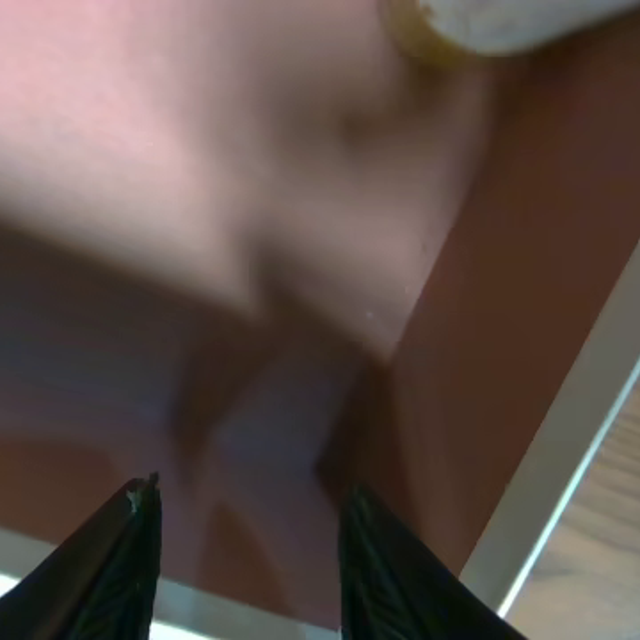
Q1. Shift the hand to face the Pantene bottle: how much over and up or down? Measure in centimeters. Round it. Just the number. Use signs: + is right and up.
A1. [+5, +8]

